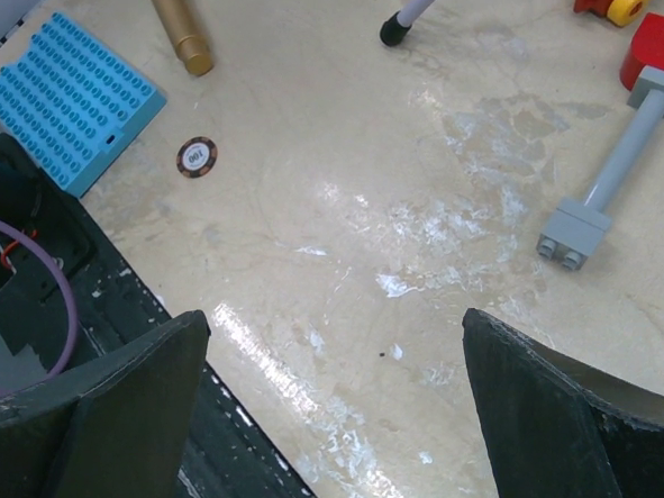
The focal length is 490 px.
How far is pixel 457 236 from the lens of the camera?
351 mm

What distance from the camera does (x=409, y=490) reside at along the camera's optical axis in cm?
30.9

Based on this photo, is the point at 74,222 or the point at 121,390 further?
the point at 74,222

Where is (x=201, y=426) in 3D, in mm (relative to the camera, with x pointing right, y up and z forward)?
(-97, -132, 358)

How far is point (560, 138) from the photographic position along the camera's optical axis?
1.150 ft

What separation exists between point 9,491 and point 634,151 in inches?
14.03

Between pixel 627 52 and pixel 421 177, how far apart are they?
16.1cm

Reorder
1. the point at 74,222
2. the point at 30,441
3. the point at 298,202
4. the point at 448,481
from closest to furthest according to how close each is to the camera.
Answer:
the point at 30,441 < the point at 448,481 < the point at 298,202 < the point at 74,222

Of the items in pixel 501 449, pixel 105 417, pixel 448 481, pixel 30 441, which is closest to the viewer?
pixel 30 441

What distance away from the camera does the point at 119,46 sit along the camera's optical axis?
517 millimetres

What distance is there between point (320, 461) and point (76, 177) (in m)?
0.333

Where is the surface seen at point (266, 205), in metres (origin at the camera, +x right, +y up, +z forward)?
(-0.054, 0.036, 0.405)

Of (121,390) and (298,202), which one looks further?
(298,202)

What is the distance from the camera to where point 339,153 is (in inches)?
15.74

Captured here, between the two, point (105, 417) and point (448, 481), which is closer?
point (105, 417)

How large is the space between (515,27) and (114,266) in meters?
0.390

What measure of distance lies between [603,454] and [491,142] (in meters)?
0.326

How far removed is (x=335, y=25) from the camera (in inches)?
17.40

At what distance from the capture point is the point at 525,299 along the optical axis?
324mm

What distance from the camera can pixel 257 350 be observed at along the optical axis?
14.50 inches

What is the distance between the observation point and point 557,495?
0.274ft

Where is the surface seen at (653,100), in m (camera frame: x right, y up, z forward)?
(0.209, 0.096, 0.315)

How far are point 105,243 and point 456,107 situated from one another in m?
0.325
